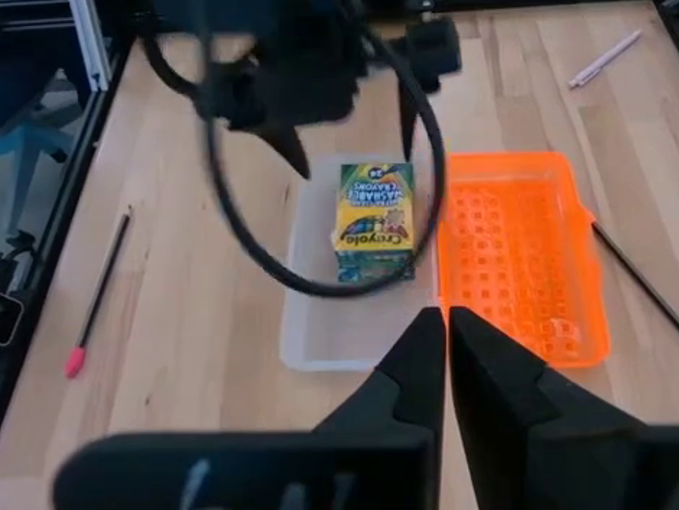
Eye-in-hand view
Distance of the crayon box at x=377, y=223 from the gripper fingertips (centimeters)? 32.7 centimeters.
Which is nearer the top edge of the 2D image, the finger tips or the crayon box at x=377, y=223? The crayon box at x=377, y=223.
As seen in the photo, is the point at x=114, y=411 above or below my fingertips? Below.
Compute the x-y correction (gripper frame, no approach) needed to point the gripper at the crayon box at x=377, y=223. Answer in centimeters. 3.3 centimeters to the left, 7.2 centimeters down.
